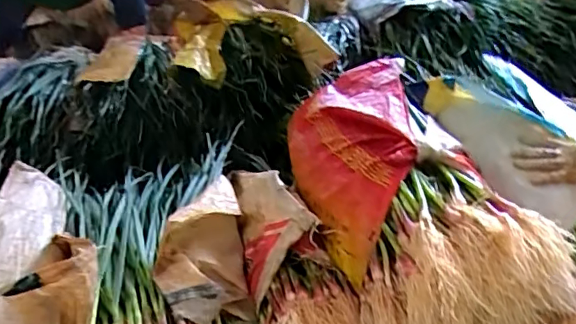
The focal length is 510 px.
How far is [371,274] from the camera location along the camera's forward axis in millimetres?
710

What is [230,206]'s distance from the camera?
87.3 centimetres

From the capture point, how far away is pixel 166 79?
1258 mm

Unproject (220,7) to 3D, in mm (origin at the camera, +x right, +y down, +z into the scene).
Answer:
(-207, -472, 1545)

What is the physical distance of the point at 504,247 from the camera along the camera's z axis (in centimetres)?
63.3

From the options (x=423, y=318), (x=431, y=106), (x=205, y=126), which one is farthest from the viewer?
(x=205, y=126)

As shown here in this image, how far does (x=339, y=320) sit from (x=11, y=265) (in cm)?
52.1

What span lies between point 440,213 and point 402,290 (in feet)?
0.41

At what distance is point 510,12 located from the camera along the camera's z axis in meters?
1.59

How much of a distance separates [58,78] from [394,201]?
102.3 centimetres

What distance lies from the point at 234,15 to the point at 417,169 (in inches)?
37.45

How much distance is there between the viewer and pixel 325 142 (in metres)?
0.89

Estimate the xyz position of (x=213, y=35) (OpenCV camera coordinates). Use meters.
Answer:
(-0.238, -0.404, 1.611)

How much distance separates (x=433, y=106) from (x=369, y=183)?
37.4 centimetres

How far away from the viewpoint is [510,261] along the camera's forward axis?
62.3cm

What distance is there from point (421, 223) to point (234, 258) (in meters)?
0.34

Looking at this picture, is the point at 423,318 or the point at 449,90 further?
the point at 449,90

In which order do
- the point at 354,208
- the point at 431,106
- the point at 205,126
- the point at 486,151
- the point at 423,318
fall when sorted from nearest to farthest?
1. the point at 423,318
2. the point at 354,208
3. the point at 486,151
4. the point at 431,106
5. the point at 205,126

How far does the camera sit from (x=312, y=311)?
28.21 inches

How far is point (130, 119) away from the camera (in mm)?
1255

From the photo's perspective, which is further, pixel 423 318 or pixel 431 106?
pixel 431 106

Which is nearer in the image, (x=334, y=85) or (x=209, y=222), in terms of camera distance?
(x=209, y=222)

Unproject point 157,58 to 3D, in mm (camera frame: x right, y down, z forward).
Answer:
(-356, -283, 1380)
